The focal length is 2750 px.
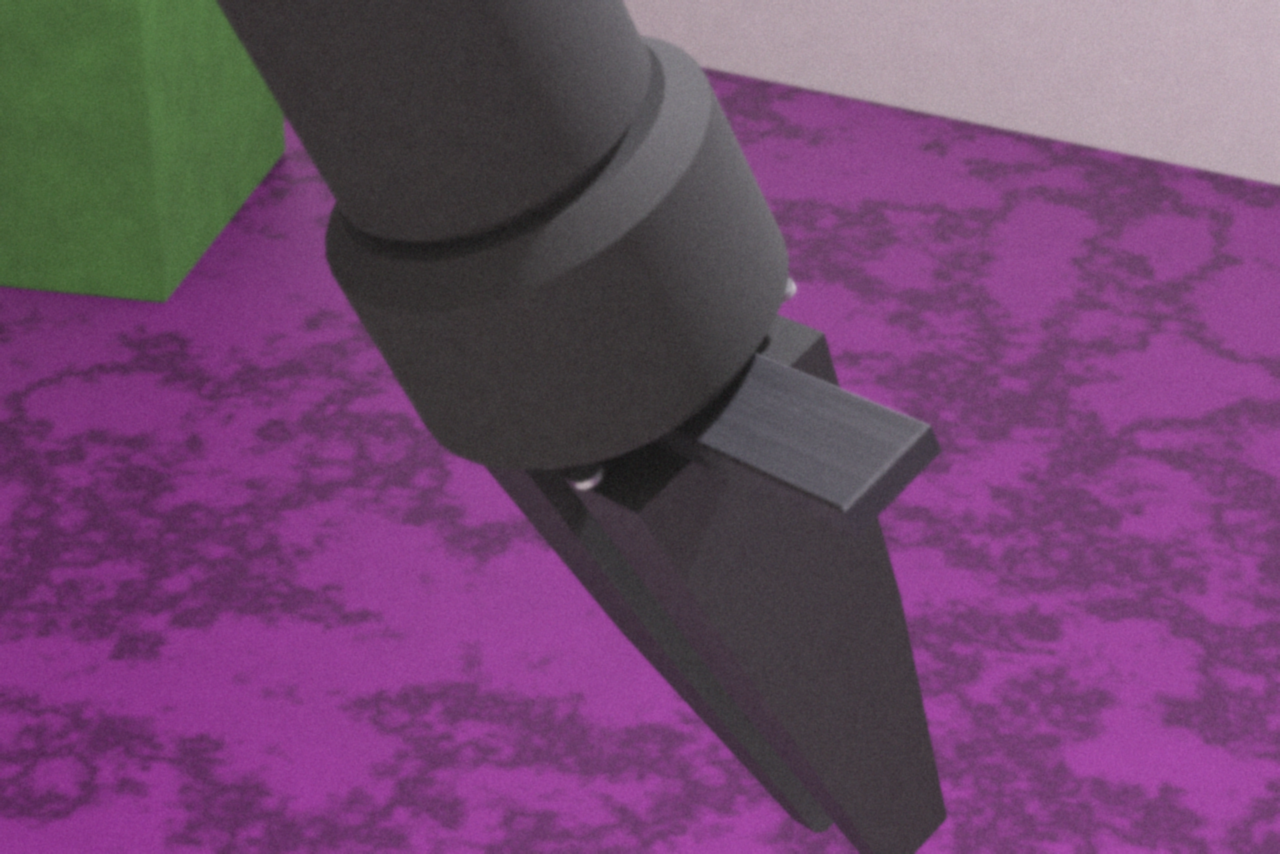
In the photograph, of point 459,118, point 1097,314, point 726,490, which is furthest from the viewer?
point 1097,314

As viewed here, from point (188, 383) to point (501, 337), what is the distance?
260.9cm

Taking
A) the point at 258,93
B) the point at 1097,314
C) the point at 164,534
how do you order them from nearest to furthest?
1. the point at 164,534
2. the point at 1097,314
3. the point at 258,93

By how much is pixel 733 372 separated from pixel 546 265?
0.119ft

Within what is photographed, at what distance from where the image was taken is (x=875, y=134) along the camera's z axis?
11.619 feet

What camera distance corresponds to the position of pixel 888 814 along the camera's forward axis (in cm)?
46.8

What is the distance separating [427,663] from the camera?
248.6 centimetres

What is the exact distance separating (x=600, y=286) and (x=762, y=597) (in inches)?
2.75

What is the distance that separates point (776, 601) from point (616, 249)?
76 millimetres

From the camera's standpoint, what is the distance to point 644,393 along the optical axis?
38.7cm

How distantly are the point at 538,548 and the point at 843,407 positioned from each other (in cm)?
227.9

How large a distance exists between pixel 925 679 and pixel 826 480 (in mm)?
2116

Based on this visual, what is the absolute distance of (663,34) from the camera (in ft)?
12.29

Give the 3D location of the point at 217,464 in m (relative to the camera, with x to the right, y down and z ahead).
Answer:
(-0.430, 0.038, 2.795)

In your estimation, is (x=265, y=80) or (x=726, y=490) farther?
(x=726, y=490)

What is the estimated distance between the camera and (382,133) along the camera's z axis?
36.4 cm

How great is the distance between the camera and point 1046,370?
298.2 centimetres

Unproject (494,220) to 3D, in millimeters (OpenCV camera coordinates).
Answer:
(-20, -28, 372)

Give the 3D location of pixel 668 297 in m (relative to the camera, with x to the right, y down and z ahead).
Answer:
(0.004, -0.018, 0.381)

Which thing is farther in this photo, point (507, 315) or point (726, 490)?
point (726, 490)

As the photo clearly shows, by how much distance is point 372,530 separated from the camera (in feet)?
8.81

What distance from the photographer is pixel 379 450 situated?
2822 millimetres
